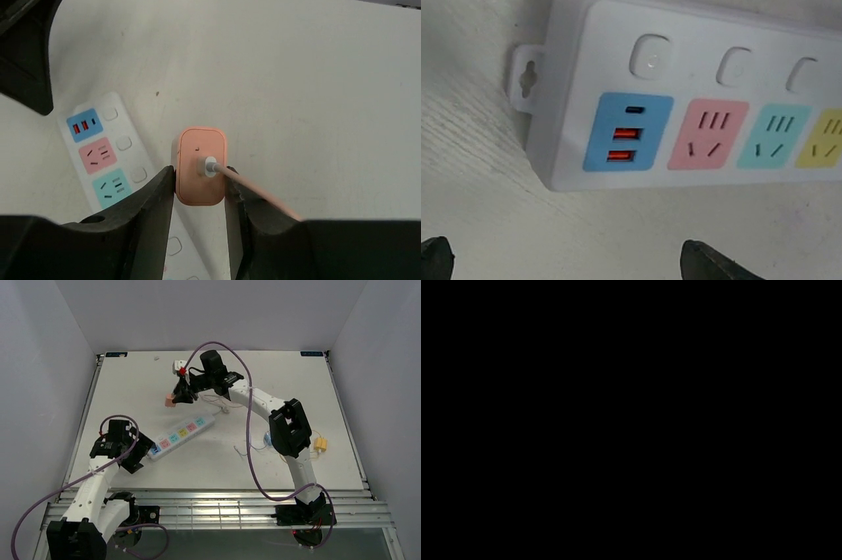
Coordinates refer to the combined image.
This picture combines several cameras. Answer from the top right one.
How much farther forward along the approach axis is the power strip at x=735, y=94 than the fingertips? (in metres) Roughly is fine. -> around 0.07 metres
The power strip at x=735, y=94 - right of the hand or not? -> yep
